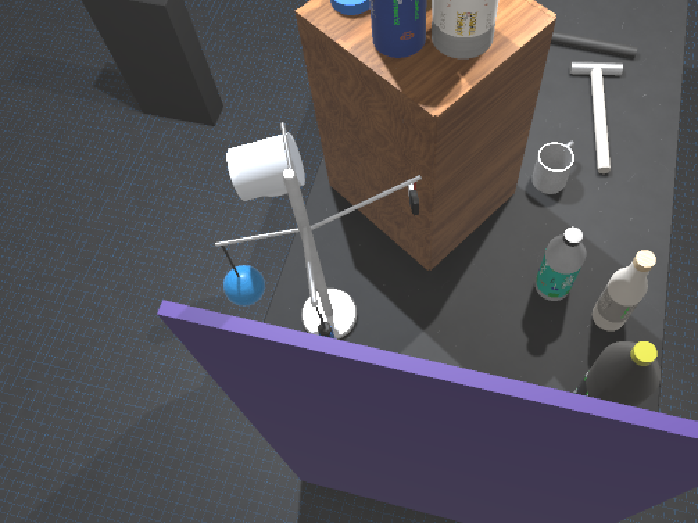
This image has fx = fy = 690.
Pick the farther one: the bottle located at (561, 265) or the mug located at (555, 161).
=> mug
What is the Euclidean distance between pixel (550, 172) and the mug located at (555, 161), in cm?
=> 8
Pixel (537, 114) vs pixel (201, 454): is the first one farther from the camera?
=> no
